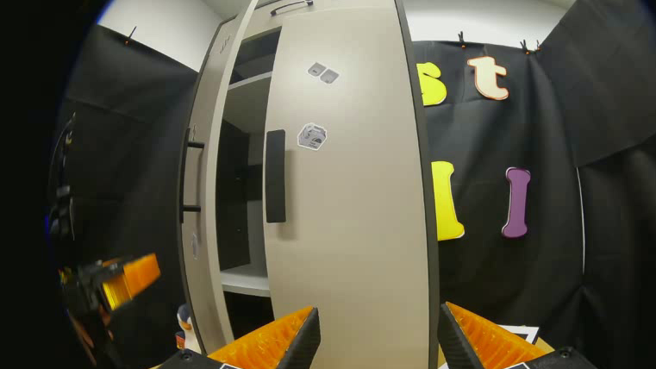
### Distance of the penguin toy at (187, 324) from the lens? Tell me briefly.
About 42.4 centimetres.

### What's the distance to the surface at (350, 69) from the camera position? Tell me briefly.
Roughly 37.3 centimetres from the viewpoint.

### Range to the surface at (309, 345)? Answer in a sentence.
It's 11.3 centimetres away.

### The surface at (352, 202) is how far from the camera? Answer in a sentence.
It's about 33.9 centimetres away.

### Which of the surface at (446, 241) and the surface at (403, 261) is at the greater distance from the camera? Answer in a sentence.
That's the surface at (446, 241).

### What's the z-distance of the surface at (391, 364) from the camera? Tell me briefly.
29.0 centimetres.

